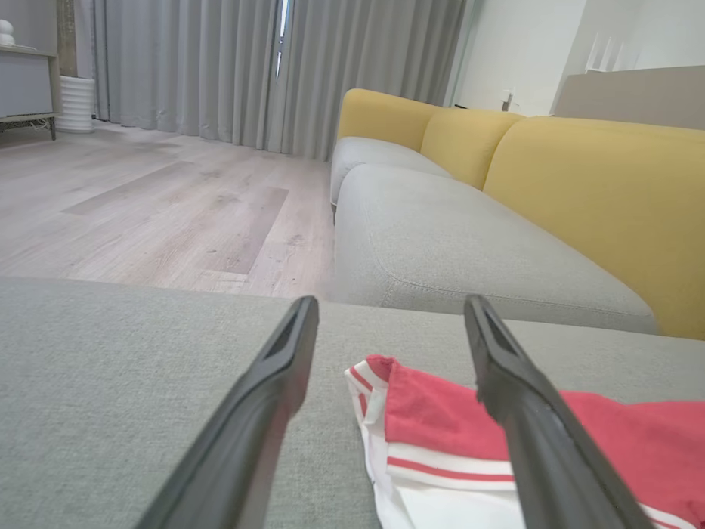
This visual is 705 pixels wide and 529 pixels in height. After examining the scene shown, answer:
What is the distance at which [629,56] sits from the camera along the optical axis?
5.061ft

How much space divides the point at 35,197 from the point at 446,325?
1753 millimetres

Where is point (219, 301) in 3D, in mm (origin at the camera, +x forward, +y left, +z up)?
(358, 124, -35)

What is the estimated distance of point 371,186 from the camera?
1.099 m

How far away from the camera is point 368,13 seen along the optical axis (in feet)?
10.242

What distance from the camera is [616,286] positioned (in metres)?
0.657

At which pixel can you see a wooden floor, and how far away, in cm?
(131, 200), 163.1 cm

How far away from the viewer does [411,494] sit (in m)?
0.167

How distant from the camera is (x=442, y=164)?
6.917ft

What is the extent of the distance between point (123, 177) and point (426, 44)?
266.3 centimetres

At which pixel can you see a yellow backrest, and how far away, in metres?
[660, 217], 0.691 metres

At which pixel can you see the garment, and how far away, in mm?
[660,450], 200 mm

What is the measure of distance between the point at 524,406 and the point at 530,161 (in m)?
1.365

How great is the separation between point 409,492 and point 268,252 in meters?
1.263

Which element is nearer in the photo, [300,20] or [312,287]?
[312,287]

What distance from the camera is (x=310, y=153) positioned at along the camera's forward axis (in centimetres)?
352.3

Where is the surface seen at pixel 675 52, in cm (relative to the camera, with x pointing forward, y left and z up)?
(131.5, -126.7, 84.3)

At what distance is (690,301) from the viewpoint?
23.86 inches

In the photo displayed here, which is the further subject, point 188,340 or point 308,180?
point 308,180

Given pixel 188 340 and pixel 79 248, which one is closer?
pixel 188 340
